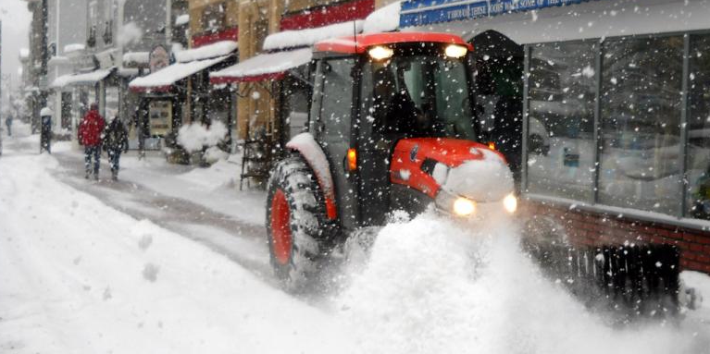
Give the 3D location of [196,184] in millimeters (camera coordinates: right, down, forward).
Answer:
(-3582, 169, 18499)

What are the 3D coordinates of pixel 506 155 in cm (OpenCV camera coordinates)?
(210, -29, 1117)

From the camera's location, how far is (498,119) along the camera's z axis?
11.3 meters

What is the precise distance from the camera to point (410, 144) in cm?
636

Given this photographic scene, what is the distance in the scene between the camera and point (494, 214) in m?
5.76

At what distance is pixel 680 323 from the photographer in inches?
231

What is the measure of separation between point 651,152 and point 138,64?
85.7ft

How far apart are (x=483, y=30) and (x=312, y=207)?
18.1 ft

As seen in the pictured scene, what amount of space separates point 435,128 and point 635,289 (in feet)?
6.67

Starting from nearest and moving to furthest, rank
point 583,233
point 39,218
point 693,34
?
point 693,34
point 583,233
point 39,218

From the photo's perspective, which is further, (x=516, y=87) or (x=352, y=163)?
(x=516, y=87)

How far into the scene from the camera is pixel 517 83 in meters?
11.2

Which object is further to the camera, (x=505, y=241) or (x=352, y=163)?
(x=352, y=163)

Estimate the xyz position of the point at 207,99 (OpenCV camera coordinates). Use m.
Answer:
(-4.54, -2.40, 25.22)

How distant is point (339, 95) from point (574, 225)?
4.20 meters

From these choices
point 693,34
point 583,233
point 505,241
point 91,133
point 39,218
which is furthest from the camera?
point 91,133

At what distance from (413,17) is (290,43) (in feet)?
19.9

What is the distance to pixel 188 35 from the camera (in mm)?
27222

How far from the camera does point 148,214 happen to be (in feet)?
42.5

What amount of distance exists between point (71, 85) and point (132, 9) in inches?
377

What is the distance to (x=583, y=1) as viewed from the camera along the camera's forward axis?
884 centimetres

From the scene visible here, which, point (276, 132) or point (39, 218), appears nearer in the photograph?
point (39, 218)

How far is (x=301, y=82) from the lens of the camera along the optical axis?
18024mm
